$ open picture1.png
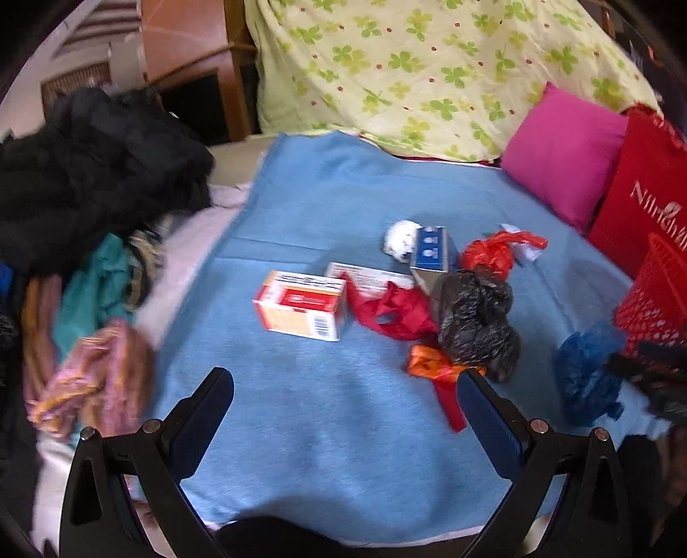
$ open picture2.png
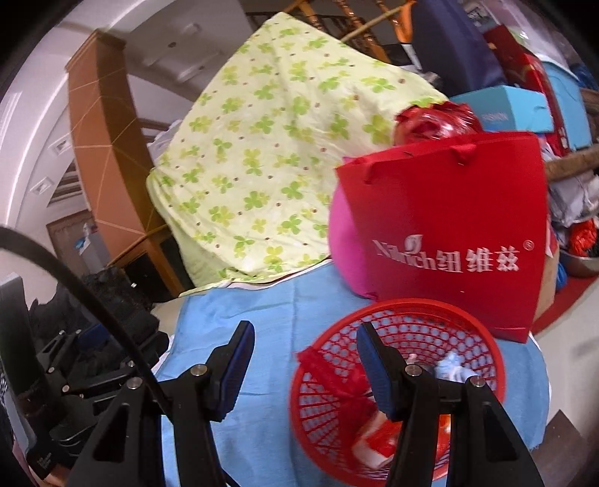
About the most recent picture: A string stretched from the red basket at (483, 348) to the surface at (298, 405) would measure 8.7 inches.
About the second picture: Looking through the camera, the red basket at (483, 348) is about 7.5 inches away.
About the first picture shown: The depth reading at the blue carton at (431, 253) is 10.7 inches.
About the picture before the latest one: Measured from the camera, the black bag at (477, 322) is 7.6 inches away.
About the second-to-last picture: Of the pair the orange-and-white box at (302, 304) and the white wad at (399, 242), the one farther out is the white wad.
